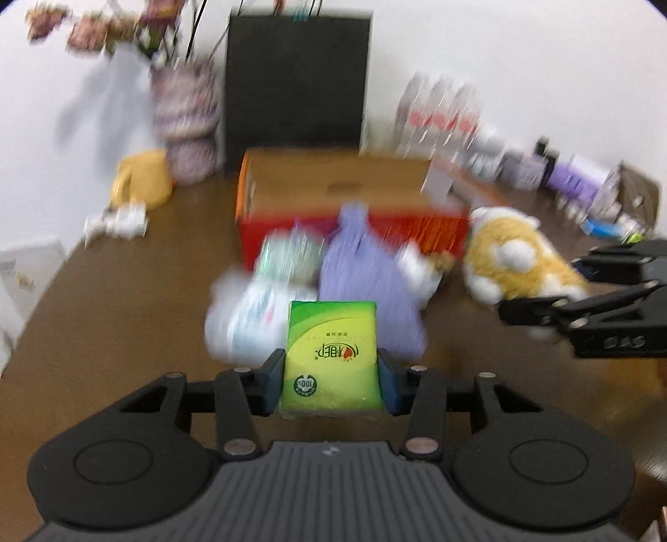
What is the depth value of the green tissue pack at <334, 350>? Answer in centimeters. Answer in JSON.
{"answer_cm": 14.2}
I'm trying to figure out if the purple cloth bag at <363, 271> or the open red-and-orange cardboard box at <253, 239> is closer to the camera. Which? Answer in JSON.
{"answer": "purple cloth bag"}
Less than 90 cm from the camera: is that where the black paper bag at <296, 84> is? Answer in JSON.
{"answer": true}
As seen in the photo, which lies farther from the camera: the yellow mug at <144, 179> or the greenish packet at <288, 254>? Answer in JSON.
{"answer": "yellow mug"}
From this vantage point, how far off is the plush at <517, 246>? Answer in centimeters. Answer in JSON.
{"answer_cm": 17.2}
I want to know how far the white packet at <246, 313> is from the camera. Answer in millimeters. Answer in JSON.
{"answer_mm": 215}
